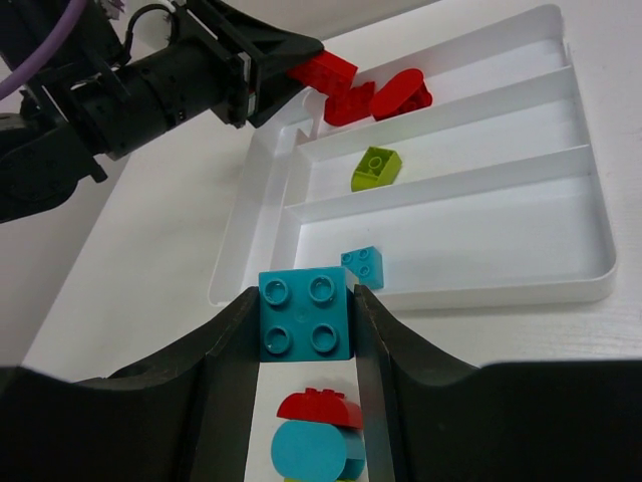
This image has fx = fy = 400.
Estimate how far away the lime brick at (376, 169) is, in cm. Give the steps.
Actual size ≈ 4.4 cm
Edges: (366, 189), (388, 149)
Size in the image = √((388 − 366)² + (189 − 149)²) = 46 px
Distance from the camera = focal length × actual size ÷ size in the image = 400 × 4.4 ÷ 46 = 38.3 cm
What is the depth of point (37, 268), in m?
0.687
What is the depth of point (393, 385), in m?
0.066
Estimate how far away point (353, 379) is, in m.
0.317
